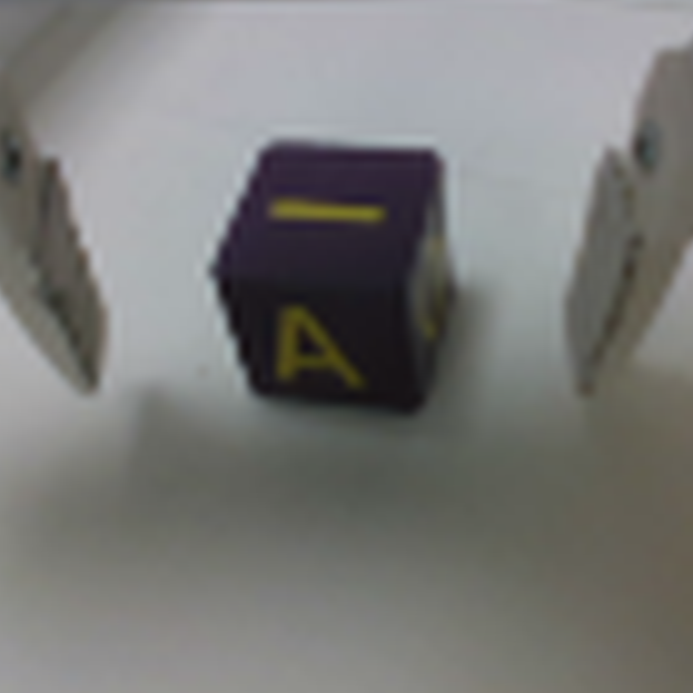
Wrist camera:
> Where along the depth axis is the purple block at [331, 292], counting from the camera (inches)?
6.7 in
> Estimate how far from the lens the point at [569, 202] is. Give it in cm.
22.1 cm
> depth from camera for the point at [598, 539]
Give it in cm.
17.3 cm
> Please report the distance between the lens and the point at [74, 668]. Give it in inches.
6.7 in
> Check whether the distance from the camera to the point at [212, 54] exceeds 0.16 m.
yep
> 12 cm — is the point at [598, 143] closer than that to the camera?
nope
